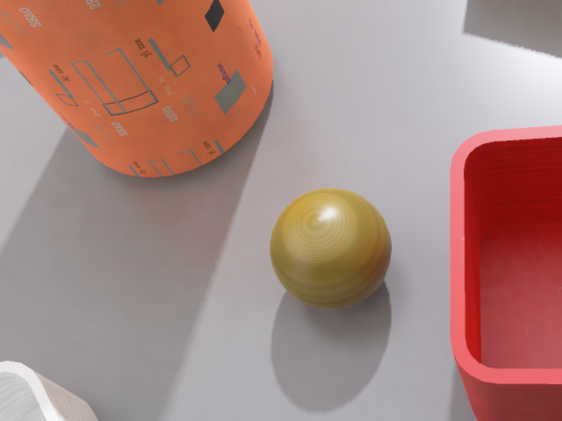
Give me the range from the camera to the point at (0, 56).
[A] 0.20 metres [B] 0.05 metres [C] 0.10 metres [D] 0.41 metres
D

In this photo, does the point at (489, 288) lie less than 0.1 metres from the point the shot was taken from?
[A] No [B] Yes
A

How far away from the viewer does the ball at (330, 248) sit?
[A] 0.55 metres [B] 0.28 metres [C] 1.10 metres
B

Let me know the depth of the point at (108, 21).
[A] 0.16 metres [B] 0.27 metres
B

